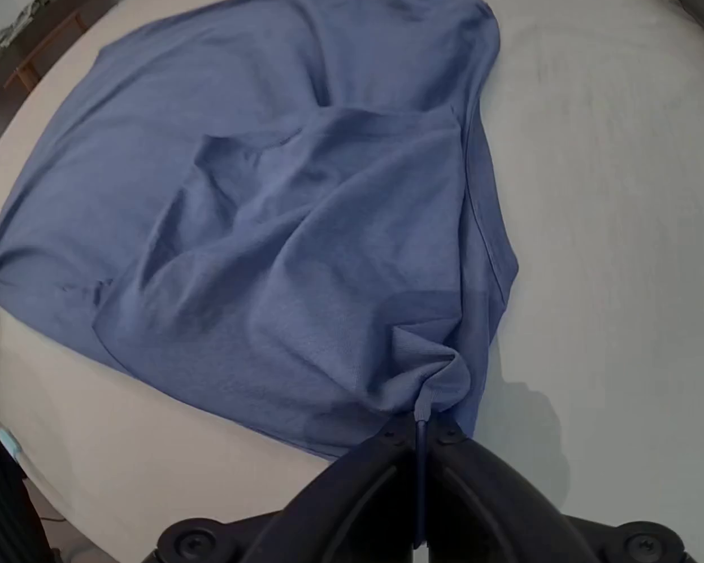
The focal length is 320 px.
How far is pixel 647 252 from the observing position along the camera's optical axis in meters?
0.140

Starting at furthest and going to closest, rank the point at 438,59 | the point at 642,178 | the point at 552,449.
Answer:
1. the point at 438,59
2. the point at 642,178
3. the point at 552,449

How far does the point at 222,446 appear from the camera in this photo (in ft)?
0.521

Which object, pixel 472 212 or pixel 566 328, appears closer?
pixel 566 328

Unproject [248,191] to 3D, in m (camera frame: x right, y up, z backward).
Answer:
(-0.069, 0.057, -0.199)

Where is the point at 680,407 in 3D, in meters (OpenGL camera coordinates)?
(0.186, -0.078, -0.107)

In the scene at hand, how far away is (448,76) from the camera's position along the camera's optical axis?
20.5 centimetres

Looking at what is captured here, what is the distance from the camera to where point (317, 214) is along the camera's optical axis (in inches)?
6.49

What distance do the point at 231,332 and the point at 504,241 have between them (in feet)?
0.512

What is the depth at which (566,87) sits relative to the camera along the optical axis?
0.198 metres

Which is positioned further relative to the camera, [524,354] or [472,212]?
[472,212]

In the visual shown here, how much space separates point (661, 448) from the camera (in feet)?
0.341

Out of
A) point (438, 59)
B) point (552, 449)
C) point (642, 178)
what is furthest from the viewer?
point (438, 59)

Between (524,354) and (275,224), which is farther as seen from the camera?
(275,224)

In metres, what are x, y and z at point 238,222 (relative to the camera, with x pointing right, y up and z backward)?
(-0.072, 0.036, -0.194)

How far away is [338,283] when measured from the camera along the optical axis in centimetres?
15.5

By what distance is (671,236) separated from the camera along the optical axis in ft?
0.458

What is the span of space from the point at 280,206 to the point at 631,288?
214mm

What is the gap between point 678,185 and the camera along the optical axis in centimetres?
15.0

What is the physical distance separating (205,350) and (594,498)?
0.739 feet

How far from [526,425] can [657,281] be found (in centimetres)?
12.5

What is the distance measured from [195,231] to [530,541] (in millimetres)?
222

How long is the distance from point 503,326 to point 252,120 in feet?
0.741
